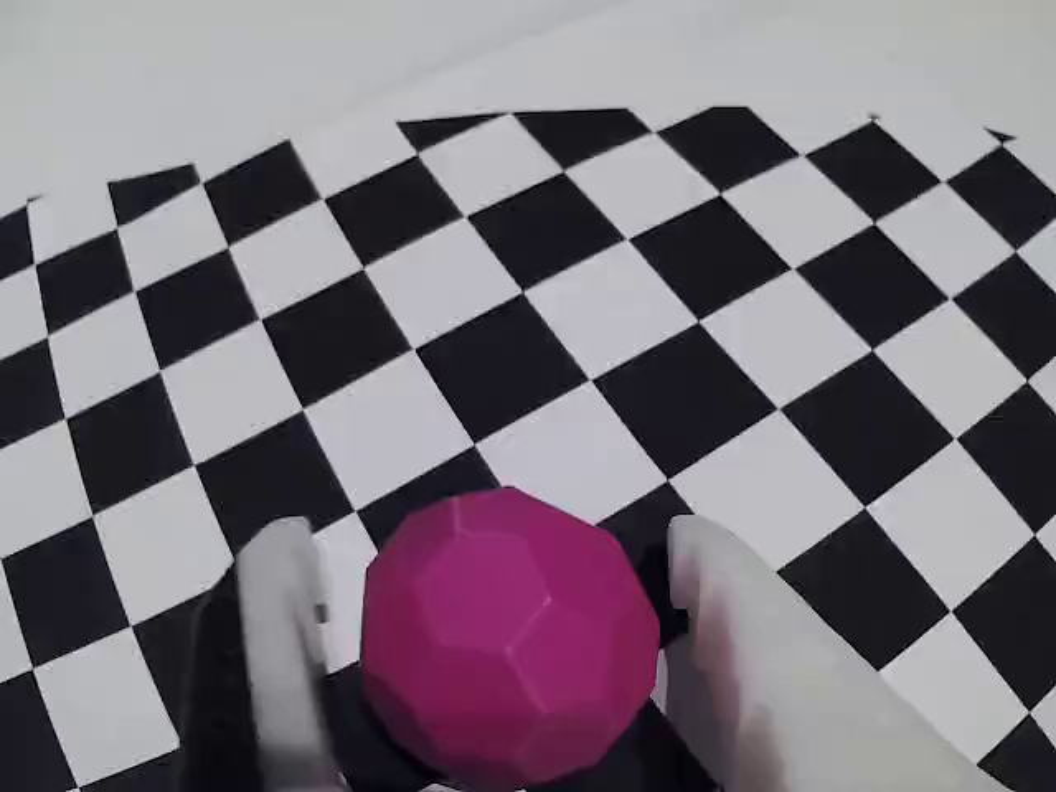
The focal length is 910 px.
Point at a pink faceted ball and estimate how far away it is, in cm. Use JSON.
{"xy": [512, 627], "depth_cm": 8.3}
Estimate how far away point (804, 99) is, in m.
0.171
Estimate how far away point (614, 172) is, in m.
0.160
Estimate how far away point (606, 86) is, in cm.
17.3
